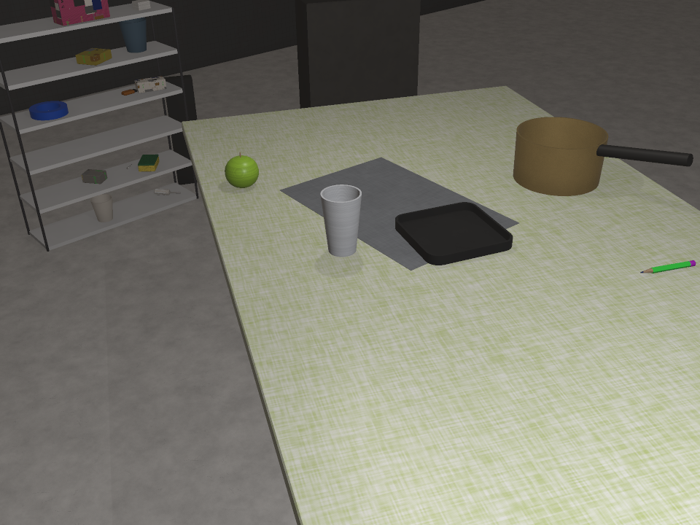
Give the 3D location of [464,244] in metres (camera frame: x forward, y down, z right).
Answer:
(1.245, -0.030, 0.191)

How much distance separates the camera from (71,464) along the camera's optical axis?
1.652 metres

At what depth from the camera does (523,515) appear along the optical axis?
30.25 inches

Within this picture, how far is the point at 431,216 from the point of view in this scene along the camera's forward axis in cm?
133.2

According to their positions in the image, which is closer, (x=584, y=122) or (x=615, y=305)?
(x=615, y=305)

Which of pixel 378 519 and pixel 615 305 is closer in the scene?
pixel 378 519

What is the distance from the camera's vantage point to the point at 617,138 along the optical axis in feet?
10.690

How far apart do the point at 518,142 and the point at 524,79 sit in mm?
2744

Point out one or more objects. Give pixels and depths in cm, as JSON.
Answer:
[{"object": "pencil", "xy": [670, 267], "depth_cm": 116.8}, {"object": "cup", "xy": [341, 218], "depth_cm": 117.8}]

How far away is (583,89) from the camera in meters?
3.836

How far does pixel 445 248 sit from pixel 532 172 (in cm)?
29.3

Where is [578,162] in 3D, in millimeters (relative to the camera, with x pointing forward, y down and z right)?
(1370, -182, 418)

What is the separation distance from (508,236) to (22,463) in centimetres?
117.7

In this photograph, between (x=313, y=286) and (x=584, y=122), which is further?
(x=584, y=122)

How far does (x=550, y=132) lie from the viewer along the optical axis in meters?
1.512

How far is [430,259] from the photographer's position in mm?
1194

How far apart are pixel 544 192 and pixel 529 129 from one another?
0.157 metres

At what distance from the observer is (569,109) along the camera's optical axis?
11.733ft
